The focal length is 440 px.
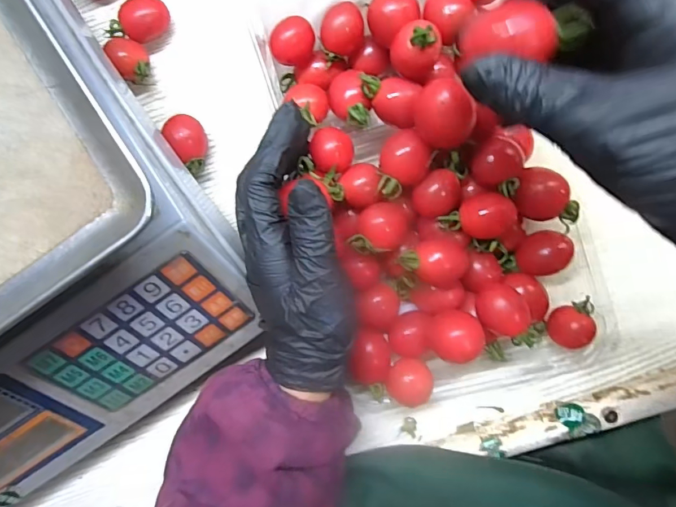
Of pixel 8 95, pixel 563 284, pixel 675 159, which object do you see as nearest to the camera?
pixel 675 159

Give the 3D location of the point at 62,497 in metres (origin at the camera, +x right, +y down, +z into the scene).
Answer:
(-0.206, 0.180, 0.327)

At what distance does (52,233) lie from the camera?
19.2 centimetres

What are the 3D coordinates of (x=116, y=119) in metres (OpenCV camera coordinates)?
(-0.113, -0.068, 0.208)

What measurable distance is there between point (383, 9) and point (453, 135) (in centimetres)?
8.7

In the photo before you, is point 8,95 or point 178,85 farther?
point 178,85

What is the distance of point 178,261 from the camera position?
22.7 centimetres

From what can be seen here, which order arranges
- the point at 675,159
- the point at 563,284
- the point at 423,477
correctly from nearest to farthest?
the point at 675,159 → the point at 423,477 → the point at 563,284

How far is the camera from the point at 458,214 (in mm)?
265

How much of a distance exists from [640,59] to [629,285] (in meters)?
0.198

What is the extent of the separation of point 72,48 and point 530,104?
0.218m

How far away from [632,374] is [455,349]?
0.443ft

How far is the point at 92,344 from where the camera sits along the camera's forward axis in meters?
0.239

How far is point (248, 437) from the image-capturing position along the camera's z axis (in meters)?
0.223

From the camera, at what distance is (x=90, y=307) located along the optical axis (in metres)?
0.226

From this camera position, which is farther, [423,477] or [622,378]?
[622,378]

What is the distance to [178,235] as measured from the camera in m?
0.218

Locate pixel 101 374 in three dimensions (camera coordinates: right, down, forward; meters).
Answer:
(-0.140, 0.070, 0.254)

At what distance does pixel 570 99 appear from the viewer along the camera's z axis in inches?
5.94

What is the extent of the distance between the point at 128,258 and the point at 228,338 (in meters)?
0.086

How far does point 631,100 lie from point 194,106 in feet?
0.902

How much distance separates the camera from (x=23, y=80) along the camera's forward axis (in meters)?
0.188

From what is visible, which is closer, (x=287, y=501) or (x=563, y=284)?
(x=287, y=501)
